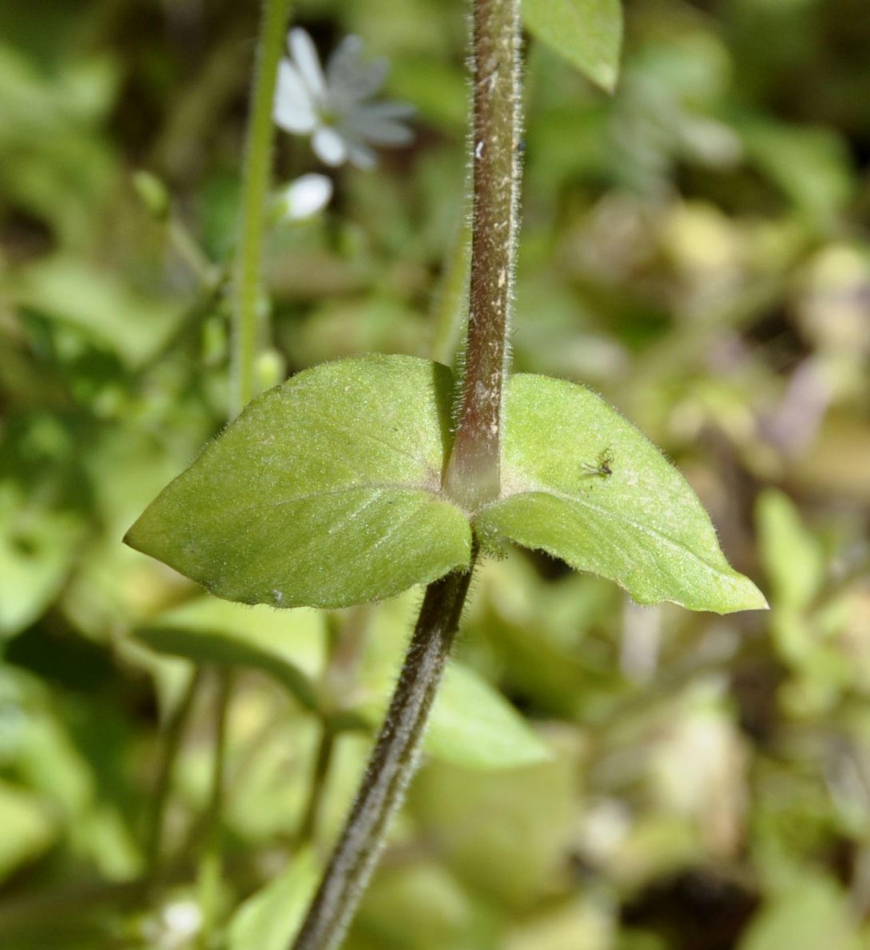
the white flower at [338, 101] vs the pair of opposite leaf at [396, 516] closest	the pair of opposite leaf
